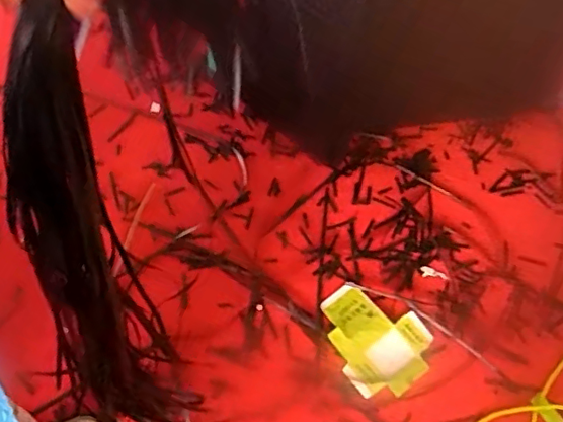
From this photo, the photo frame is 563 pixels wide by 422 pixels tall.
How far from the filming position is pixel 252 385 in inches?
45.71

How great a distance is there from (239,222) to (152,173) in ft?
0.80

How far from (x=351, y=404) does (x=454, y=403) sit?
206 millimetres

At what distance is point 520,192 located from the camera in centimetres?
144.8

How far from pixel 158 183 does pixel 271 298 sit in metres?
0.40

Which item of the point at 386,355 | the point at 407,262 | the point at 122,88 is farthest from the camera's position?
the point at 122,88

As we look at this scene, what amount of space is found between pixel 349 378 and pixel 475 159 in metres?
0.68

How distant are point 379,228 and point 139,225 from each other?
1.842 feet

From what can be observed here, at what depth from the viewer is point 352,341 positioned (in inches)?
47.55

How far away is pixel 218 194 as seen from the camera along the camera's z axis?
1.39 m

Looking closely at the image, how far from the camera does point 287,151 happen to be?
147.6cm

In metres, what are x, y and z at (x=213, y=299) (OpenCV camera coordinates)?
(-0.146, 0.189, 1.231)

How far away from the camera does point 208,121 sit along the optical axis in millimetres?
1501

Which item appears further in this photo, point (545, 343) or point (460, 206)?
point (460, 206)

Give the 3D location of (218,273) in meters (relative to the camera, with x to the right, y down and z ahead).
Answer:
(-0.138, 0.136, 1.261)

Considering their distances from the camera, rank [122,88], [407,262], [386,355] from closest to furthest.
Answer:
[386,355]
[407,262]
[122,88]

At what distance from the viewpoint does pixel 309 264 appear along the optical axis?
130.3 cm

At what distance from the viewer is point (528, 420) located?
1.15 meters

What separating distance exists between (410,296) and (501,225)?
31.8 centimetres

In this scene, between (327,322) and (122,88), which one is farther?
(122,88)

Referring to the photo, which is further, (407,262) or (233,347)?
(407,262)

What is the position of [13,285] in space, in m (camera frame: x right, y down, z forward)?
(-0.604, 0.168, 1.303)

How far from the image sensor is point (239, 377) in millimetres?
1167
